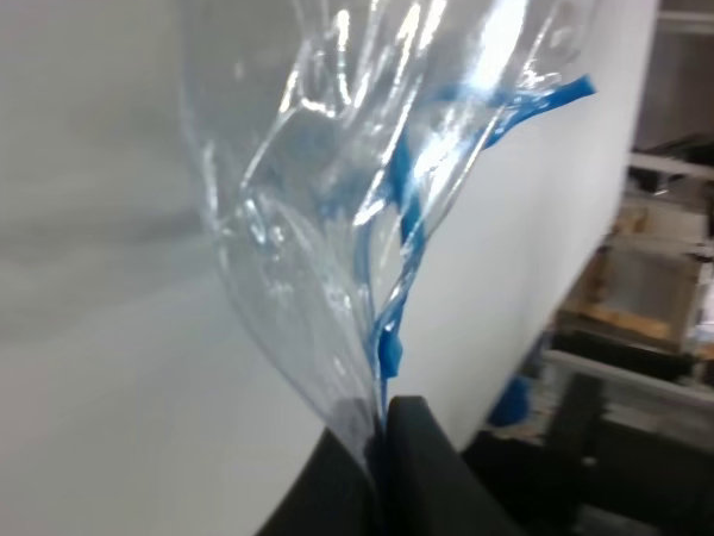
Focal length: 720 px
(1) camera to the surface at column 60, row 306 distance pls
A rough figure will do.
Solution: 15 cm
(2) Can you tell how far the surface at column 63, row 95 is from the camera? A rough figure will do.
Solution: 14 cm
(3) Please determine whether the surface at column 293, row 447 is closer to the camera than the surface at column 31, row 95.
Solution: no
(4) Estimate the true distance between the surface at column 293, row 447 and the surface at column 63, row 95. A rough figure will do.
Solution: 16 cm
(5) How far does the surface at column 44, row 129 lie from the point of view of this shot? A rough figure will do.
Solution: 14 cm
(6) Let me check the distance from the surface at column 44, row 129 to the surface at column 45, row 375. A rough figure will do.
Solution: 5 cm
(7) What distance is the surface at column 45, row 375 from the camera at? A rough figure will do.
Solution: 16 cm
